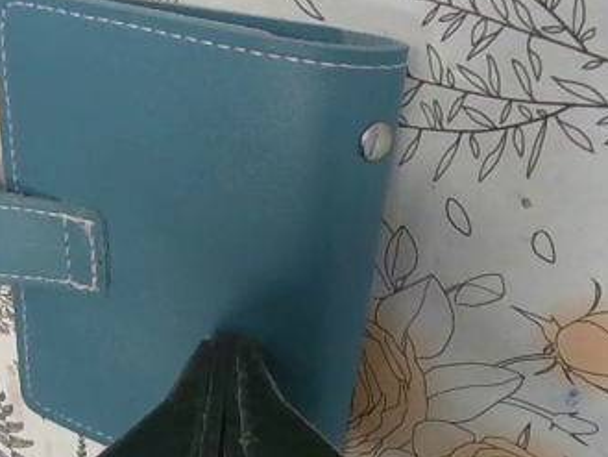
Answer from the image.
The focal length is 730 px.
Could you estimate how far the spot at (488, 398) is from the camera?
1) 144 mm
2) 216 mm

1

Which sits in front relative to the camera, the spot at (169, 317) or the spot at (387, 108)?
1) the spot at (387, 108)
2) the spot at (169, 317)

1

From the camera, how far is the spot at (570, 372)?
1) 63 mm
2) 294 mm
3) 29 mm
4) 136 mm

4

